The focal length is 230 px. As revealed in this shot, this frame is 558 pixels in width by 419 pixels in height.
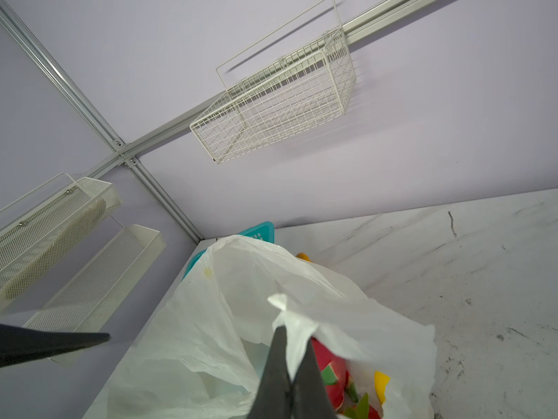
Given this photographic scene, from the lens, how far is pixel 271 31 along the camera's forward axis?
0.407 meters

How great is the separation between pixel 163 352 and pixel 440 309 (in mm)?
403

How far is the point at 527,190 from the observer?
1.499 feet

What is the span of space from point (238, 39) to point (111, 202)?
0.494 meters

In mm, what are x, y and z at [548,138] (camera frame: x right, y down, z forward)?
(481, -118, 394)

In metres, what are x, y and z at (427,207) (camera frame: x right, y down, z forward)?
(0.346, -0.005, 0.532)

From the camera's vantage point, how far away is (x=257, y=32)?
0.435 meters

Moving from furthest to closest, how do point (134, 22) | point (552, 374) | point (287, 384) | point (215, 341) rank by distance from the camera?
point (134, 22)
point (552, 374)
point (215, 341)
point (287, 384)

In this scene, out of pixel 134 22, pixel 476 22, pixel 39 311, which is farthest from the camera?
pixel 39 311

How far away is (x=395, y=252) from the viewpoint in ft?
1.608

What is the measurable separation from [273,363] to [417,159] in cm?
54.1

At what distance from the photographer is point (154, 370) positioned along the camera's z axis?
0.214m

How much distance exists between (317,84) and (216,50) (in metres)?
0.222

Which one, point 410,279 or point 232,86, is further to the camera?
point 232,86

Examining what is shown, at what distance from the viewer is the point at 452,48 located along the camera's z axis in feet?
1.188

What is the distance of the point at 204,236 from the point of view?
3.237ft

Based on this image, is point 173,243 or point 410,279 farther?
point 173,243

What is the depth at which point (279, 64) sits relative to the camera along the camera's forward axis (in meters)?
0.443

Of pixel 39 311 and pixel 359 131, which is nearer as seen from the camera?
pixel 359 131

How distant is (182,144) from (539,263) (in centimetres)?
81.6

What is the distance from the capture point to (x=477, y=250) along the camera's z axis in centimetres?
41.2

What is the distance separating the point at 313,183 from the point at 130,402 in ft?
1.715

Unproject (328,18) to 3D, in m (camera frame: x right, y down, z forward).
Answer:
(0.084, -0.302, 0.384)
